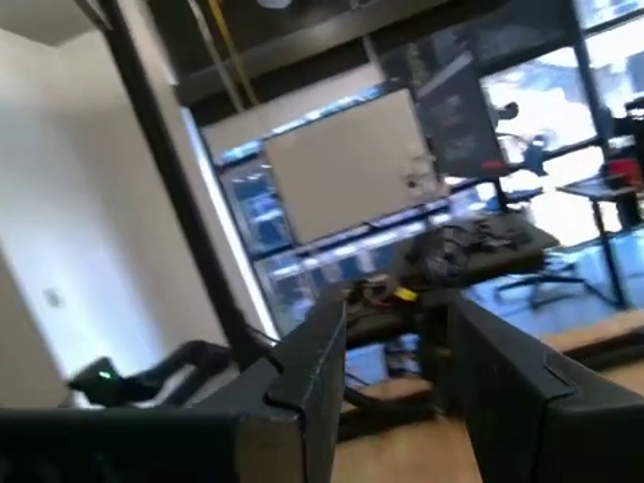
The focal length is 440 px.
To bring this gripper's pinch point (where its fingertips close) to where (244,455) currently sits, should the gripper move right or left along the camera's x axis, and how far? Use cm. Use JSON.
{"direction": "left", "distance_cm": 2.5}

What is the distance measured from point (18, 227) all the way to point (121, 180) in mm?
901

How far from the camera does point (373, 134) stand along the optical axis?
138.35 inches

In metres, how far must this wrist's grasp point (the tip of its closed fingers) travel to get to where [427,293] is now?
0.564

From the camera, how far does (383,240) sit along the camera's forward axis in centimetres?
381.4

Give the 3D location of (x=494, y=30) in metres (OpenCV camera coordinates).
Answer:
(1.453, -1.780, 3.544)

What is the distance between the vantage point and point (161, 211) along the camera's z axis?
356.7 centimetres

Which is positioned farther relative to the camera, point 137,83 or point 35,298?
point 35,298

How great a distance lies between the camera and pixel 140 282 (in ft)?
11.851

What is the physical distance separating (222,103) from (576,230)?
3.222 m

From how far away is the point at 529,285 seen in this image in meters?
3.449

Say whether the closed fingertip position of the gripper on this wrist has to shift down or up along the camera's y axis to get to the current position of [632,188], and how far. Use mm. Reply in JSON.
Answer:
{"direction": "up", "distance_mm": 306}

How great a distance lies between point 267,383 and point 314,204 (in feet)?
12.055

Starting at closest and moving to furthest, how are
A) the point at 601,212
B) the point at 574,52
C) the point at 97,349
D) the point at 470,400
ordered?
the point at 470,400 < the point at 601,212 < the point at 97,349 < the point at 574,52

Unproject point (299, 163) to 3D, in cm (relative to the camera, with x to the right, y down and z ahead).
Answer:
(-18.0, -66.5, 370.8)

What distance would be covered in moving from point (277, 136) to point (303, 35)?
0.896m

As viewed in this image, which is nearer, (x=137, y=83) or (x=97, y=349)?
(x=137, y=83)

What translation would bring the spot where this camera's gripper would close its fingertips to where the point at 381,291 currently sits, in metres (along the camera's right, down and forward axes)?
(0.167, 0.135, 1.214)

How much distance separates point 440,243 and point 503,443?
1196 mm

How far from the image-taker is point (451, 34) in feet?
11.843

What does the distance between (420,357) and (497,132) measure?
0.686 metres

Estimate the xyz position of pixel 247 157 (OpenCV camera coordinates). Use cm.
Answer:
(-66.6, -75.9, 398.7)

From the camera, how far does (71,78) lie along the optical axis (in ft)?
11.409

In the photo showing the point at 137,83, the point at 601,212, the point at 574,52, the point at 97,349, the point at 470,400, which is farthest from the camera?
the point at 574,52

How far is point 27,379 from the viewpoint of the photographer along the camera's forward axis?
107.32 inches

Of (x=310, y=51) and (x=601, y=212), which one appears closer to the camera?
(x=601, y=212)

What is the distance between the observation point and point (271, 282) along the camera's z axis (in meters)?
4.080
